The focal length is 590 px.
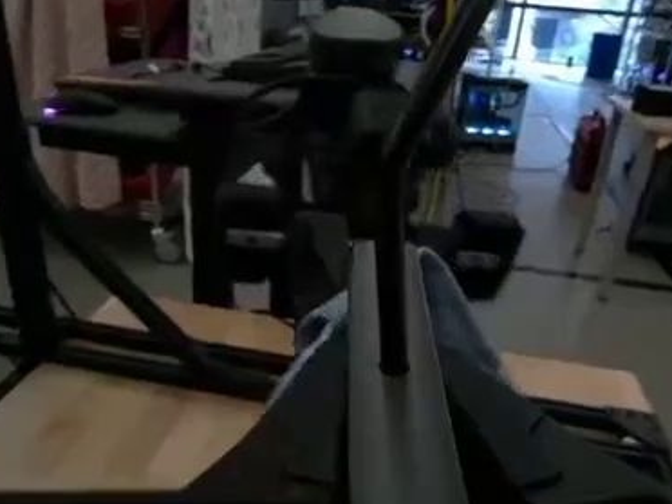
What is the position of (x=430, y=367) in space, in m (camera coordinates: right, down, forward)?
(0.014, 0.018, 0.089)

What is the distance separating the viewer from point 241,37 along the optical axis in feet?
8.311

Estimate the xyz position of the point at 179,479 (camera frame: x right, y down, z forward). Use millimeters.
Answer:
(-158, 230, 582)

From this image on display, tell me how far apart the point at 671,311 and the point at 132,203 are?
2.398 meters

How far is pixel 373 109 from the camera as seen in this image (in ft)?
1.173

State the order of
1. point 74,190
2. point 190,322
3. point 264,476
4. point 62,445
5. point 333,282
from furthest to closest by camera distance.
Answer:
point 74,190, point 190,322, point 62,445, point 333,282, point 264,476

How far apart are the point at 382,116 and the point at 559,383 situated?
540mm

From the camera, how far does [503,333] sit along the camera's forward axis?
2.320 m

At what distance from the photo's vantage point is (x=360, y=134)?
35.4cm

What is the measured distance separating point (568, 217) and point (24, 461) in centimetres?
342.5

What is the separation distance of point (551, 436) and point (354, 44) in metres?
0.351

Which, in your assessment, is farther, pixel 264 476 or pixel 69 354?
pixel 69 354

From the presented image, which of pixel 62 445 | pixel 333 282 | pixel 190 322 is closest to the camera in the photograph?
pixel 333 282

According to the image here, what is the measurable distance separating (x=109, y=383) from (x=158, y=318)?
0.109 meters

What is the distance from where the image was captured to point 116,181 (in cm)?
242.6

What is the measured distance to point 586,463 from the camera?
62 millimetres

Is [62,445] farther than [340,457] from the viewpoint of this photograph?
Yes

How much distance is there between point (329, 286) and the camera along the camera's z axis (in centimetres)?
34.0

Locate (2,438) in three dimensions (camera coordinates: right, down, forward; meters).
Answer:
(-0.360, 0.201, 0.616)

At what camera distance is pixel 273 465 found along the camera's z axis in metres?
0.060

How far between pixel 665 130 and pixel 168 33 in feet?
6.394

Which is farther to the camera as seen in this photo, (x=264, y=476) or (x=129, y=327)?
(x=129, y=327)

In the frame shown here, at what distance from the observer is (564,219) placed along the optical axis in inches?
137.31
